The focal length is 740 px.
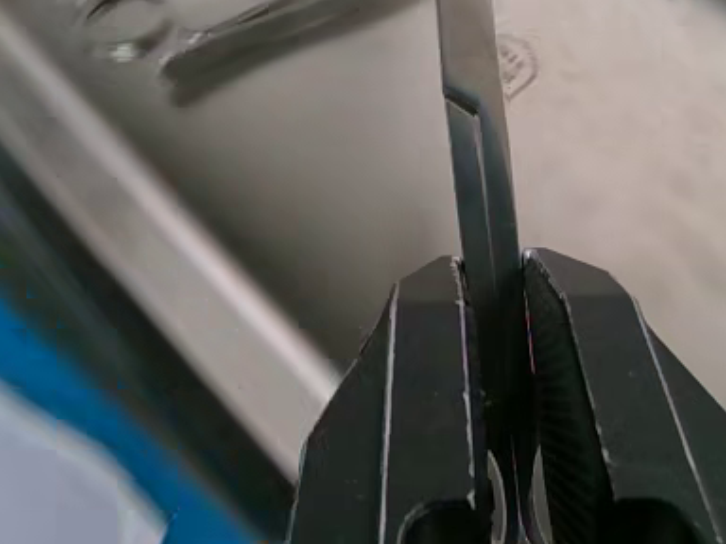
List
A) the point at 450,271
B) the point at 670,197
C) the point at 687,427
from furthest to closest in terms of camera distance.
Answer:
1. the point at 670,197
2. the point at 450,271
3. the point at 687,427

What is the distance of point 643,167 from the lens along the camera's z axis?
0.18 metres

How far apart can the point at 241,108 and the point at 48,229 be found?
5.6cm

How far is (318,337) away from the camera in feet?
0.53

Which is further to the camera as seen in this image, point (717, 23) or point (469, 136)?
point (717, 23)

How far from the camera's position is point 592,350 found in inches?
2.68

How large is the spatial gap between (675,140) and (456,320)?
0.432ft

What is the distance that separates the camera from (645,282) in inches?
6.63

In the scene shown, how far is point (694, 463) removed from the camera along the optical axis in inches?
2.33

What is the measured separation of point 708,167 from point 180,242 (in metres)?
0.13

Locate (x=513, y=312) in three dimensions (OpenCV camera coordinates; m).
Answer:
(0.018, 0.005, 0.089)

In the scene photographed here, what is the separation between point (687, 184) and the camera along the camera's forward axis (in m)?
0.18

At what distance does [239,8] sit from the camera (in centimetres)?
20.5

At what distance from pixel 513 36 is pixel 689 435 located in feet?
0.51

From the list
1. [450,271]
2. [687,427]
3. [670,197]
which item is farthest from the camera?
[670,197]

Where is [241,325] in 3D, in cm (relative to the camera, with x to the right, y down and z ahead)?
(-2.5, 1.1, 15.9)

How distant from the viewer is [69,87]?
0.614 ft

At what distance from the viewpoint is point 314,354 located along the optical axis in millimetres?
159

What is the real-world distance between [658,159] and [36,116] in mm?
154

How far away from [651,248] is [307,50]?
0.10 m

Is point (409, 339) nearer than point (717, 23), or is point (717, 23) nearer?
point (409, 339)

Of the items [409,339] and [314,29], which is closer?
[409,339]

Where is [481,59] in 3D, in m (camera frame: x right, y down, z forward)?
(0.017, -0.031, 0.104)
